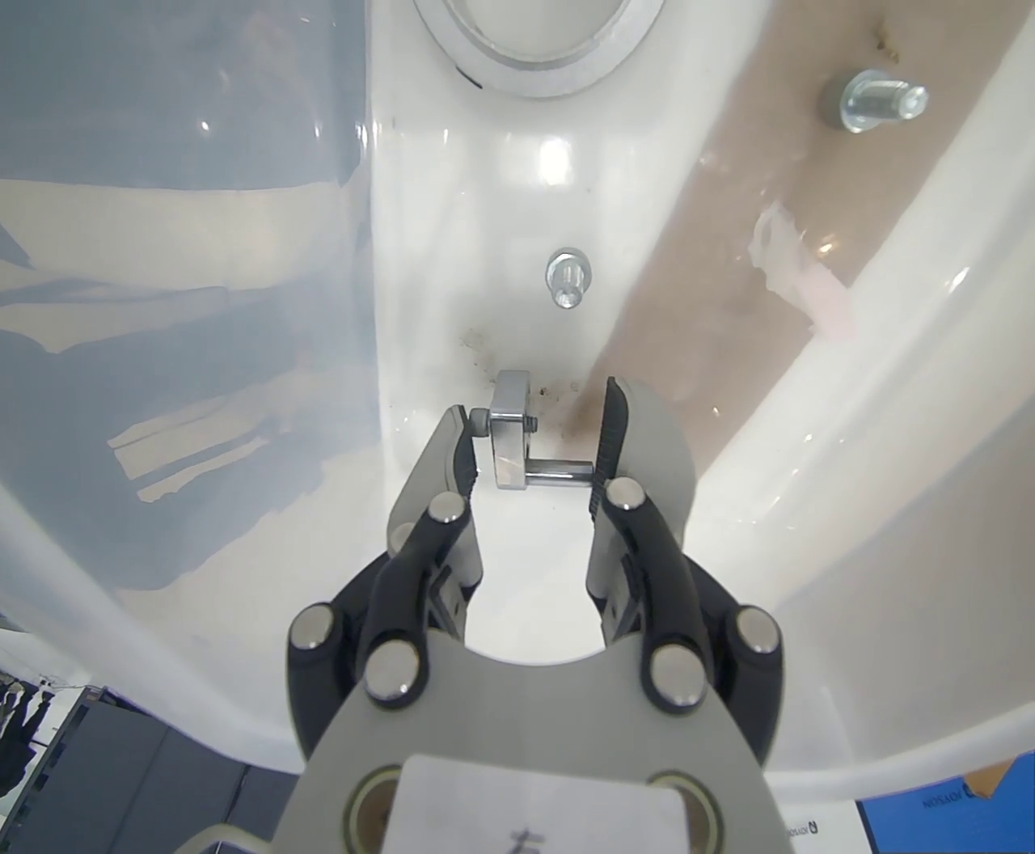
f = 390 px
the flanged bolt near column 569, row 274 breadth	13 mm
